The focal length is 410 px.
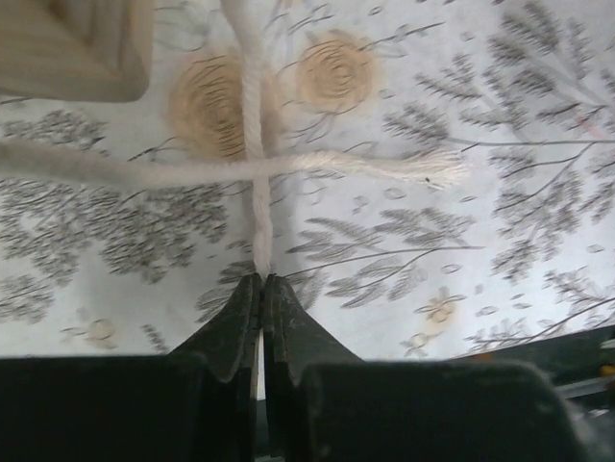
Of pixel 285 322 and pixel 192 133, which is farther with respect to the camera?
pixel 192 133

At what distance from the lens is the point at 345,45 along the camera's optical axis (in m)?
0.151

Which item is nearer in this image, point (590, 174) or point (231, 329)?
point (231, 329)

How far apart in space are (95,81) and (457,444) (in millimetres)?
152

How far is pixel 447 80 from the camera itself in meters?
0.159

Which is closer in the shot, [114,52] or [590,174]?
[114,52]

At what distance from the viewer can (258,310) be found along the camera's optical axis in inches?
4.28

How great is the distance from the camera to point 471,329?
0.167m

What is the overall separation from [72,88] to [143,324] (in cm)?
8.7

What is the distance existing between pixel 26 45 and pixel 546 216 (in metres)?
0.201

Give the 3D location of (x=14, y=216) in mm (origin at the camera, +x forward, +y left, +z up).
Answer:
(136, 103, 5)

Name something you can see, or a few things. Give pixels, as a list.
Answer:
- white cord (255,144)

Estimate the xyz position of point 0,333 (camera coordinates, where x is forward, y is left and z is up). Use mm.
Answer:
(138, 110, -37)

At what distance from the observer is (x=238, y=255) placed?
0.150 metres

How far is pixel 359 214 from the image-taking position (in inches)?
6.16

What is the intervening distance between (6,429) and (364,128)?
0.143 meters

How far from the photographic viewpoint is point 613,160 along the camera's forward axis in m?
0.172

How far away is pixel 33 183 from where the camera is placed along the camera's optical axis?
136 millimetres
